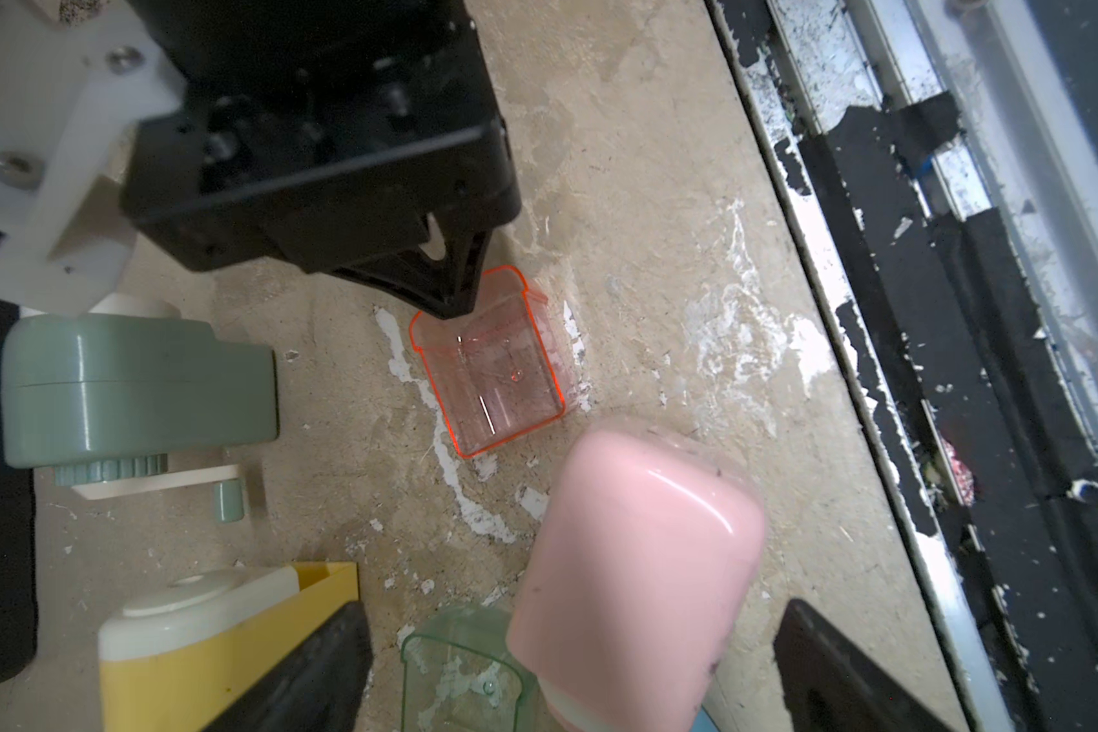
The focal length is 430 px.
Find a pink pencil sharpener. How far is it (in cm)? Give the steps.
Pixel: (650, 542)
Endpoints: (532, 553), (734, 620)
Apparent span = √((734 − 532)² + (620 − 553)²) = 213 px
Real span ≈ 5.2 cm
Depth = focal length × real span ÷ apparent span = 430 × 5.2 ÷ 213 = 10.5 cm
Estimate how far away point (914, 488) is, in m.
0.157
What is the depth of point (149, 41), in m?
0.082
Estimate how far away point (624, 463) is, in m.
0.107
